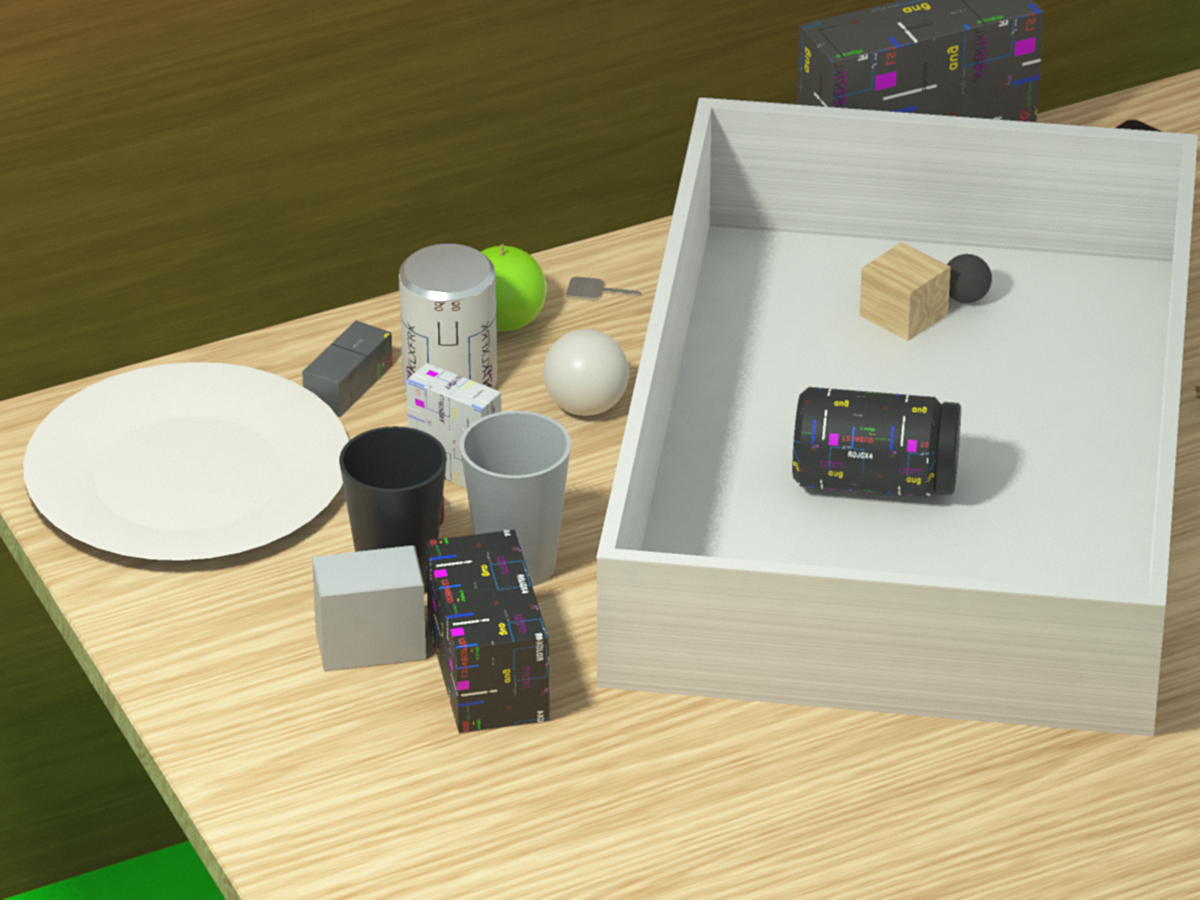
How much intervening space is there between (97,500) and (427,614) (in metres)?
0.29

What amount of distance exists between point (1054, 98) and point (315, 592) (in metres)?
1.27

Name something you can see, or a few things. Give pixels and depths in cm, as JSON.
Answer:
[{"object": "ball", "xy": [969, 278], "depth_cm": 375.3}, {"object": "cup", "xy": [518, 482], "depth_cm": 342.1}]

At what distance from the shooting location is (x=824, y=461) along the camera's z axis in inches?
139.40

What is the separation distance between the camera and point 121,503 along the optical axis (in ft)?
11.72

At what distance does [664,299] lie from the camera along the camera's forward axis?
358.3 cm

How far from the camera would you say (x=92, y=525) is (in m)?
3.54

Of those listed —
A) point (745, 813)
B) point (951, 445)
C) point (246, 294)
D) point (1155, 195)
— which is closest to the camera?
point (745, 813)

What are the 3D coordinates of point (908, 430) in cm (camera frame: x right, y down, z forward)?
(23.1, -1.5, 353.1)

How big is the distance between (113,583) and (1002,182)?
2.661ft

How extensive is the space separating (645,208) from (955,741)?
103.4 cm

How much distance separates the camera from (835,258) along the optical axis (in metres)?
3.83

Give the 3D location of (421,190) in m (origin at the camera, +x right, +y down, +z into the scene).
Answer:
(-0.157, -0.228, 4.149)

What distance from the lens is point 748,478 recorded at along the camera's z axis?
11.803ft

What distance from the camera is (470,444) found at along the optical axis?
11.380 feet

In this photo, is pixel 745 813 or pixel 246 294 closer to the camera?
pixel 745 813

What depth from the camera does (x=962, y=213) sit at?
12.551ft

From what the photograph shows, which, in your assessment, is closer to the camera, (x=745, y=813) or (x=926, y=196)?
(x=745, y=813)
